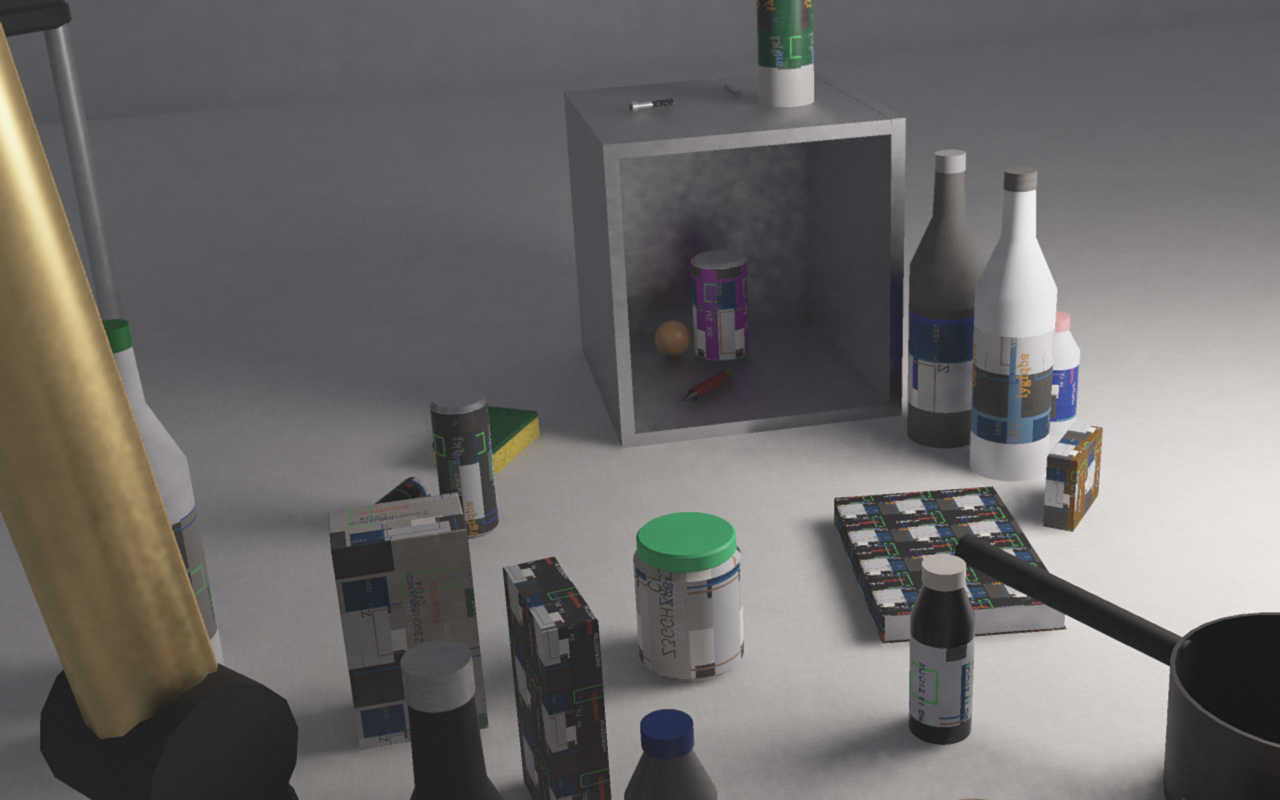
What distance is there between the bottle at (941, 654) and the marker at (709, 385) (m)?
0.68 m
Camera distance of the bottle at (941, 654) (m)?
1.03 m
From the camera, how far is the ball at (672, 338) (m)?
1.77 m
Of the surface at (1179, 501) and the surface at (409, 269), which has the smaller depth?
the surface at (1179, 501)
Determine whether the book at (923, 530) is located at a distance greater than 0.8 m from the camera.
yes
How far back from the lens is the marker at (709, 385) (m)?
1.66 m
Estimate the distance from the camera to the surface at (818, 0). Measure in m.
3.85 m
